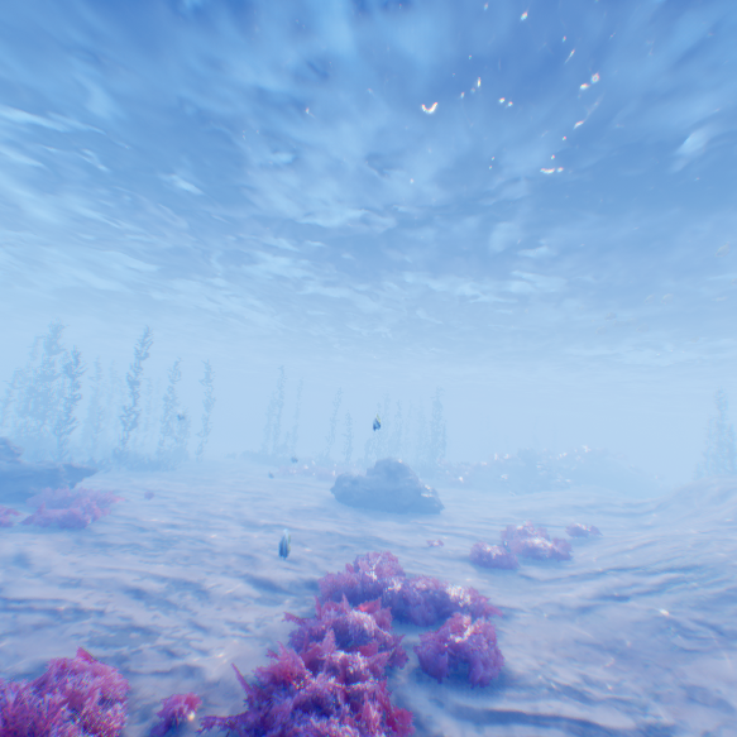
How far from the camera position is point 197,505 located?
583 inches

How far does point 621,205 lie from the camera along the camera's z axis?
15.5m

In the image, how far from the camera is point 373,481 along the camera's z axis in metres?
18.4

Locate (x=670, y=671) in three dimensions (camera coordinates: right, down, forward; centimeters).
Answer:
(426, 428, 564)

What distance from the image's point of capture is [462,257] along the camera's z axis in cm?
2099

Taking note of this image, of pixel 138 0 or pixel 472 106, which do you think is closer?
pixel 138 0

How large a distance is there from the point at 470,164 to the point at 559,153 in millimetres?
2782

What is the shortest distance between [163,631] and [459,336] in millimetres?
32867

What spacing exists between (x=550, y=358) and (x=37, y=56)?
134ft

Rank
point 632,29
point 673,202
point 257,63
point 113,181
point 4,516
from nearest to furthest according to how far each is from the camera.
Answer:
point 632,29, point 4,516, point 257,63, point 673,202, point 113,181

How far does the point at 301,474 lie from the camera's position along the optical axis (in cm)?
2827

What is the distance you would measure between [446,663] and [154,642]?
13.1 feet

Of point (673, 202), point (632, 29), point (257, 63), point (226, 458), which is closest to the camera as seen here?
point (632, 29)

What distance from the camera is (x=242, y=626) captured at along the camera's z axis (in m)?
6.18

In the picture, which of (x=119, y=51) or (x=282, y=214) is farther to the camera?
(x=282, y=214)

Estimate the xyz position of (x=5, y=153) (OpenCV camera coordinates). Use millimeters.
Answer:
(-14388, -8507, 16141)

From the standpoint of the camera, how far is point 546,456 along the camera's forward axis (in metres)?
38.2

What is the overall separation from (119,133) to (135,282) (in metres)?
18.1

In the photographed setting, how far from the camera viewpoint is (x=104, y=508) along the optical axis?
1202cm

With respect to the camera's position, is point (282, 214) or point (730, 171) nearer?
point (730, 171)

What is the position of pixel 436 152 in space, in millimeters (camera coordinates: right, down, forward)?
(2293, -7236, 13715)

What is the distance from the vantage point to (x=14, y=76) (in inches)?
485

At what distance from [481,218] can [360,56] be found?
853cm
